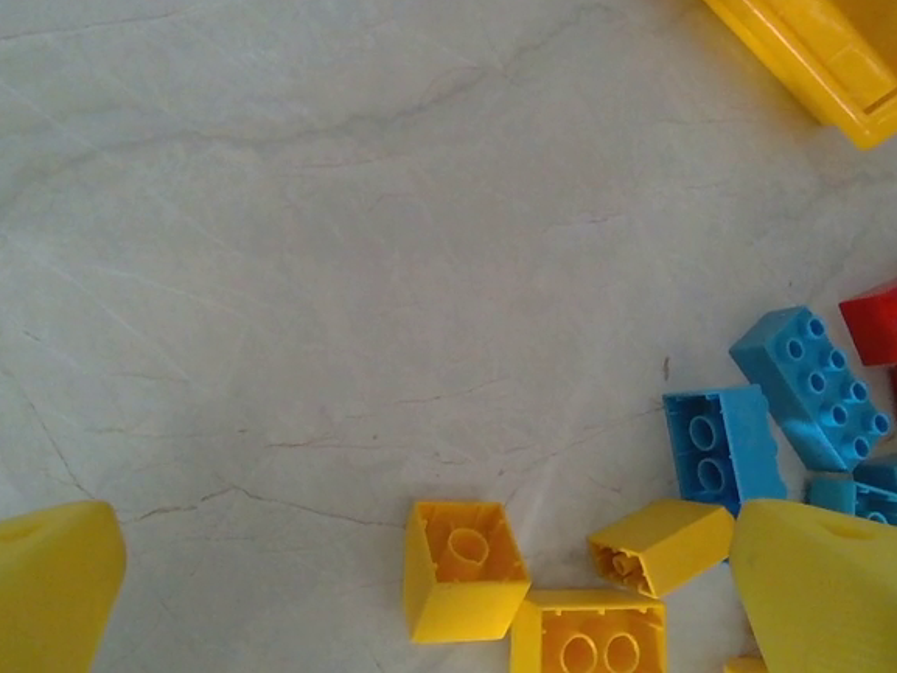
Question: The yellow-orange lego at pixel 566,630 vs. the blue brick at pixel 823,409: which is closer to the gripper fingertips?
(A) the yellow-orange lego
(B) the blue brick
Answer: A

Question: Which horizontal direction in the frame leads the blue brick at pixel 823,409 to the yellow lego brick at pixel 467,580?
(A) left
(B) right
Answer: A

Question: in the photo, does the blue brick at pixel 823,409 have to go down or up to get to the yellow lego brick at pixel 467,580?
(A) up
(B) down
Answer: B

